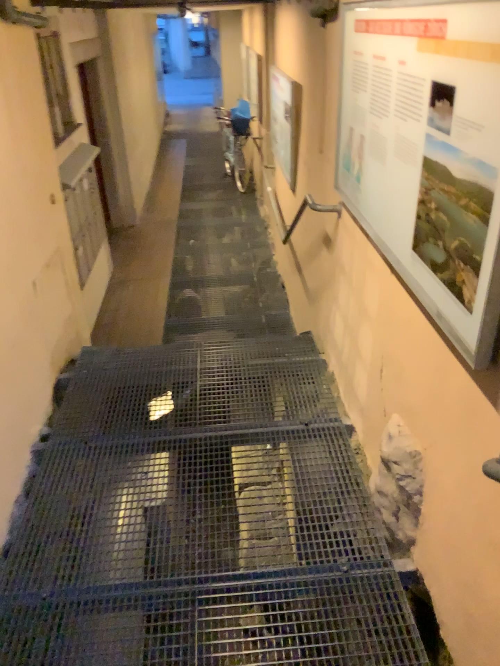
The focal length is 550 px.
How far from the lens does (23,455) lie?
2.80m

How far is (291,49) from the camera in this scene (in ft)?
14.6

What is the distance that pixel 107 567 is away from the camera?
228 centimetres

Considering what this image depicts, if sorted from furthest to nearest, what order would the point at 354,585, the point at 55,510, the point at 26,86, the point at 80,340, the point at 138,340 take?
the point at 138,340
the point at 80,340
the point at 26,86
the point at 55,510
the point at 354,585

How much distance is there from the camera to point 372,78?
7.63 ft

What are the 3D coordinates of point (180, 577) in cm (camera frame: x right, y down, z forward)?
(-28, 103, 224)

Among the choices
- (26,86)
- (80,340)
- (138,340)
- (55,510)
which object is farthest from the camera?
(138,340)

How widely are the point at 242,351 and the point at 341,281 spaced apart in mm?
886

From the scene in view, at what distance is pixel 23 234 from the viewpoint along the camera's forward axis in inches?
115

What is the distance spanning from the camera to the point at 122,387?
11.1 ft

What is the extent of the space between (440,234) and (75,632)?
1930mm

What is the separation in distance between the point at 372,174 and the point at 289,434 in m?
1.40

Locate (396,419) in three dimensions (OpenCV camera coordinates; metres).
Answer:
(0.62, 0.39, 2.31)

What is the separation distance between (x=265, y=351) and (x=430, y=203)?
2.09 meters

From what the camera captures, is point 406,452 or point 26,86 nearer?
point 406,452

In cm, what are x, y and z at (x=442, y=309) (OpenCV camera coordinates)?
(59, -5, 167)

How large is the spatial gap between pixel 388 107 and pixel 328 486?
170cm

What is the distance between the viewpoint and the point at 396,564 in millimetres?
2342

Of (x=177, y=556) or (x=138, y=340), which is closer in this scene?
(x=177, y=556)

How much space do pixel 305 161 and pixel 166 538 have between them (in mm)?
3119

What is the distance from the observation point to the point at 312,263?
13.4ft

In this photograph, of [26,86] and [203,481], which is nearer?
[203,481]

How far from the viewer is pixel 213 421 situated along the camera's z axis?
10.0 ft
